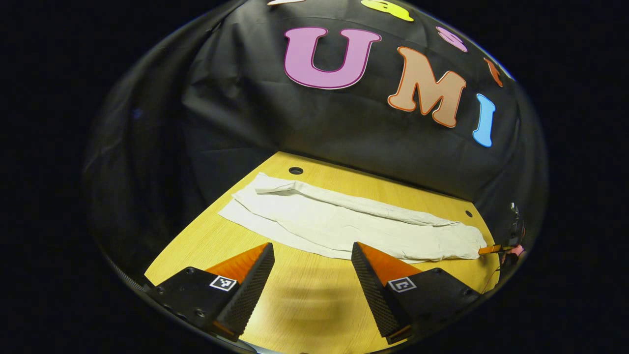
- The surface at (282,272) or the surface at (286,182): which one is nearer the camera?
= surface at (282,272)
- The surface at (268,178) or the surface at (241,162): which one is nearer the camera?
= surface at (268,178)
- The surface at (337,192) or the surface at (356,254): which one is nearer the camera?
= surface at (356,254)
